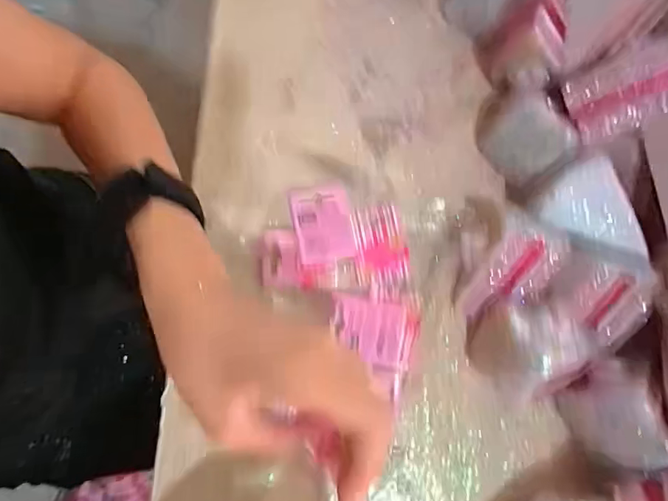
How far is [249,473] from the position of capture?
0.343 m

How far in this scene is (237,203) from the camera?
37.2 centimetres

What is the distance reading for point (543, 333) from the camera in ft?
1.056

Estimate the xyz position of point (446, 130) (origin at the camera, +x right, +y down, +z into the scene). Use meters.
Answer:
(0.098, -0.105, 0.397)

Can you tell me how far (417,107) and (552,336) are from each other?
21.2cm

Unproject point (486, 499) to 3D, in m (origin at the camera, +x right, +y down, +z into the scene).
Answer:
(0.114, 0.185, 0.362)

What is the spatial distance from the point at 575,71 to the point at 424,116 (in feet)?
0.386

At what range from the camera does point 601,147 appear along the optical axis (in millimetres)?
345

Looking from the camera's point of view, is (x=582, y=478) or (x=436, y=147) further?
(x=436, y=147)

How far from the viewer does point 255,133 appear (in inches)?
15.21

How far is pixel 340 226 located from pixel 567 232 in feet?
0.565

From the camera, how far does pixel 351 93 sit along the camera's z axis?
394 millimetres

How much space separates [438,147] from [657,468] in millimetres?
271

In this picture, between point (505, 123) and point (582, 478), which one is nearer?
point (582, 478)

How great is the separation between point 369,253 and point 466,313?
90 mm

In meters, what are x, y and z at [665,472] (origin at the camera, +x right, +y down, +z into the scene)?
(0.215, 0.143, 0.315)

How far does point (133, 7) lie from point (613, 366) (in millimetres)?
1446

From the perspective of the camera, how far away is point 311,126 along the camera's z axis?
0.388 meters

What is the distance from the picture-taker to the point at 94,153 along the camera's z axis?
0.319 m

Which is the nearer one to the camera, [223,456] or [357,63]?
[223,456]

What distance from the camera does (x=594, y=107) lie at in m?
0.345
